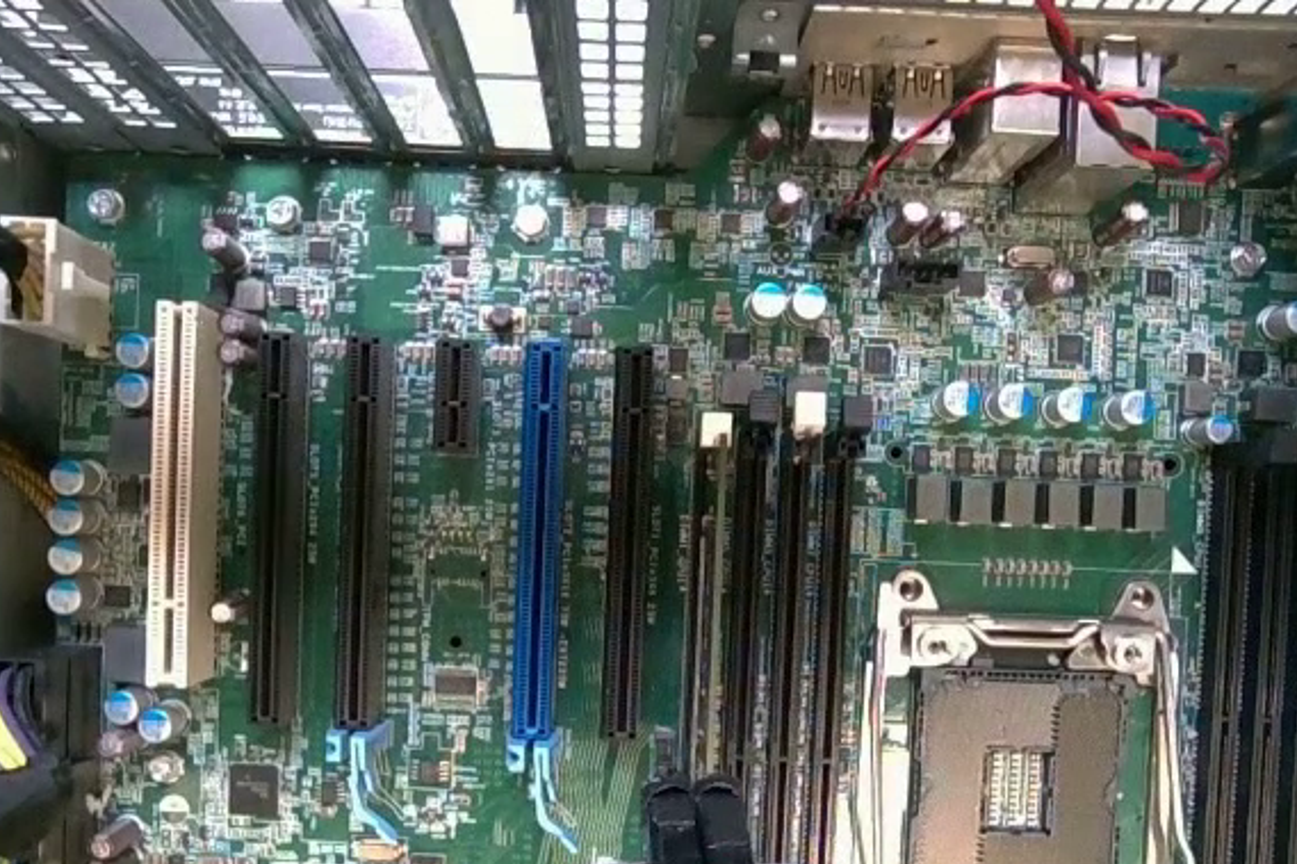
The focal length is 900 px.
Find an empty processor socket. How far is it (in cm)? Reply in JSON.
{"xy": [1024, 773], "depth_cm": 21.3}
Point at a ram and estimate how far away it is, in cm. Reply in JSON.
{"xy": [707, 618], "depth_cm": 21.1}
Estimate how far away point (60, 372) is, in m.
0.210
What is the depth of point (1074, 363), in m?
0.211
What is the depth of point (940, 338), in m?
0.211
